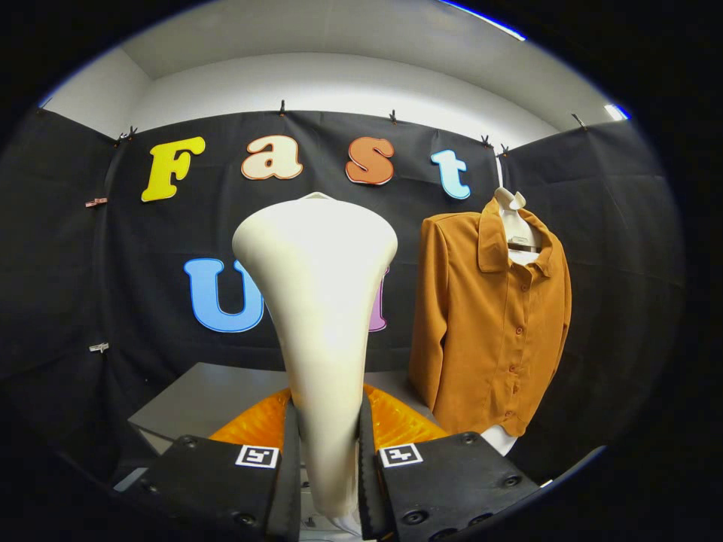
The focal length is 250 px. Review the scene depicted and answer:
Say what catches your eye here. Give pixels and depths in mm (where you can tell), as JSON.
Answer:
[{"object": "grey table", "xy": [204, 395], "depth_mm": 346}, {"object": "rust-orange button-up shirt", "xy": [490, 323], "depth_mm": 412}, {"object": "white hanger", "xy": [514, 218]}, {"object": "cream-white garment steamer", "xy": [318, 301], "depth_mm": 101}]

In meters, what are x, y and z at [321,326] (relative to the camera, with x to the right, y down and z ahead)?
(-0.016, 0.027, 0.100)

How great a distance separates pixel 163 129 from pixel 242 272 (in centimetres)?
90.8

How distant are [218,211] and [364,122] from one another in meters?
0.766

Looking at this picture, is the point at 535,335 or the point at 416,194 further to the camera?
the point at 416,194

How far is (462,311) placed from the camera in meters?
0.403

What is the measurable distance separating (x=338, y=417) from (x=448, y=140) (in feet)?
4.476

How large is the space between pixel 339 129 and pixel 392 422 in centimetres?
111.4

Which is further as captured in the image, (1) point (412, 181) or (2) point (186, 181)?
(1) point (412, 181)

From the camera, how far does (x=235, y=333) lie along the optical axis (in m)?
0.794

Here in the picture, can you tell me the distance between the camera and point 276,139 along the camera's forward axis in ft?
2.655

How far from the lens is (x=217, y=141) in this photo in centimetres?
73.9

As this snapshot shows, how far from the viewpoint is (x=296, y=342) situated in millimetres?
99

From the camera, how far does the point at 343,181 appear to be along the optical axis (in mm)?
905

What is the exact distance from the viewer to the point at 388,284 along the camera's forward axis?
93.7 centimetres

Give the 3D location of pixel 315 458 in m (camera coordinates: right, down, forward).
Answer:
(-0.019, 0.112, 0.091)

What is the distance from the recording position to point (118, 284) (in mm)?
632

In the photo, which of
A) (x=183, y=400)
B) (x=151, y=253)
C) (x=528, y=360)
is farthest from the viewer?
(x=151, y=253)
